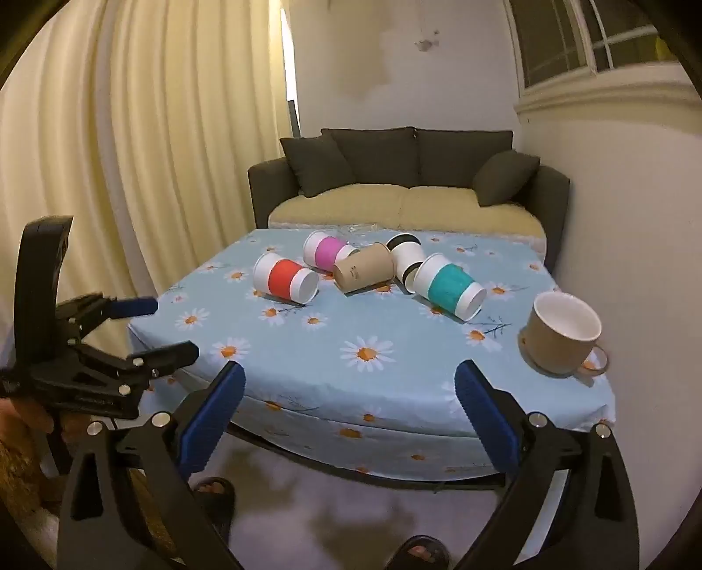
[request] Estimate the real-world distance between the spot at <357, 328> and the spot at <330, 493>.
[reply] From the spot at <357, 328> to the spot at <330, 493> it is 426 mm.
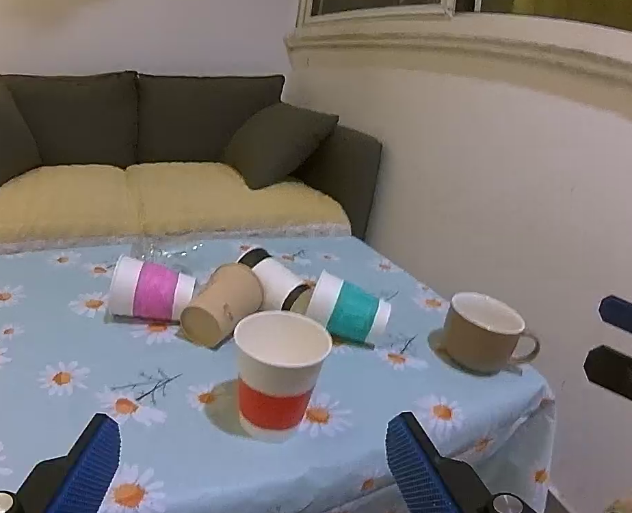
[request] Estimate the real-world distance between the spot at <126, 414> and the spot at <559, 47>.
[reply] From the spot at <126, 414> to the spot at <559, 47> it is 895 mm.
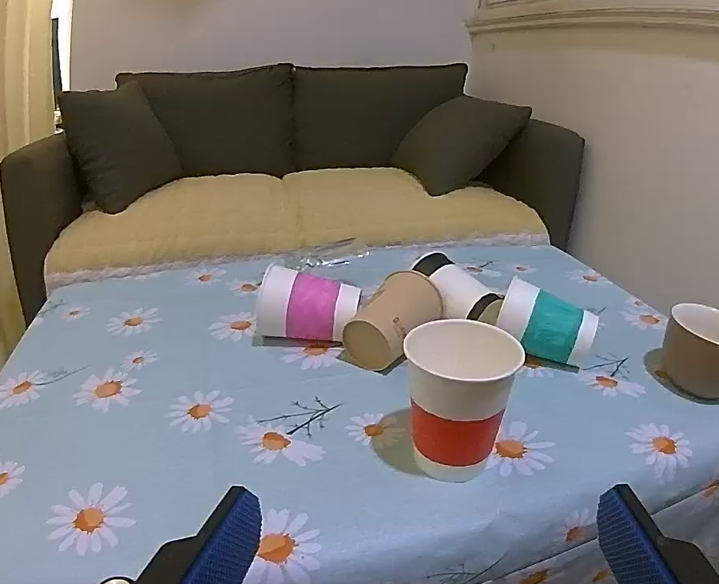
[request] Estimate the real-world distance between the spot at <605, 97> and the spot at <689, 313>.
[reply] From the spot at <605, 97> to the spot at <689, 313> it is 786 mm.
